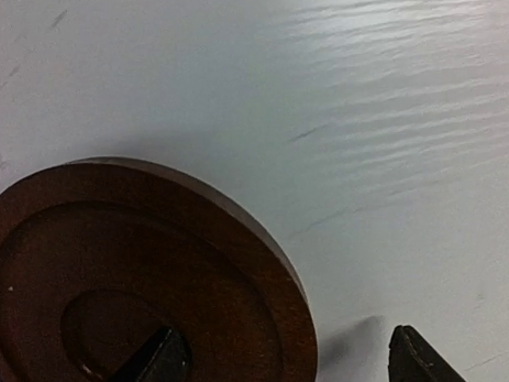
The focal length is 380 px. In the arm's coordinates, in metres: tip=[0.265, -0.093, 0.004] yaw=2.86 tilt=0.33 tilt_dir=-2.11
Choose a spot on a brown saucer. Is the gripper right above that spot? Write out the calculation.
Brown saucer: at (113, 270)
Where the gripper would land: (288, 346)
Offset right in the picture ≈ -0.046 m
Offset up in the picture ≈ 0.022 m
Picture right, in the arm's axes = (cos(yaw), sin(yaw)) = (cos(2.86), sin(2.86)) = (-0.961, 0.278)
Picture up, in the arm's axes = (-sin(yaw), cos(yaw)) = (-0.278, -0.961)
Move = offset right × picture right + offset up × picture up = -0.046 × (-0.961, 0.278) + 0.022 × (-0.278, -0.961) = (0.038, -0.034) m
New position = tip + move = (0.265, -0.093) + (0.038, -0.034) = (0.303, -0.127) m
Distance to move = √(0.038² + (-0.034)²) = 0.051 m
Lined up (within 0.02 m)? 0.051 ≥ 0.02, so no
